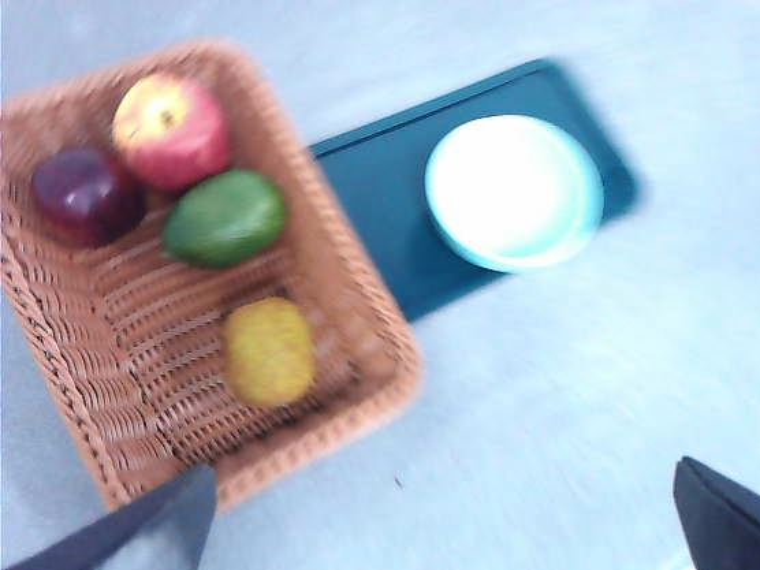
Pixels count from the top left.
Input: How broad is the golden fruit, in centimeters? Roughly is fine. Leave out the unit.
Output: 5
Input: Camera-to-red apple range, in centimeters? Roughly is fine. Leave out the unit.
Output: 39
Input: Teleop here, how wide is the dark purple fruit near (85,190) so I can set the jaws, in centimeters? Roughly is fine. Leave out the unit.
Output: 5
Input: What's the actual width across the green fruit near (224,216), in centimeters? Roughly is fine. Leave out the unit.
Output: 6
